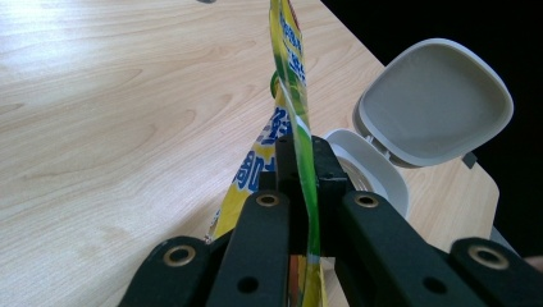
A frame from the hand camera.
In the depth comparison of pixel 455,55 and pixel 425,125, the closer one is pixel 455,55.
The z-distance from the camera to pixel 424,163 is 0.20 m.
The distance from the camera to pixel 457,77 is 0.16 m.
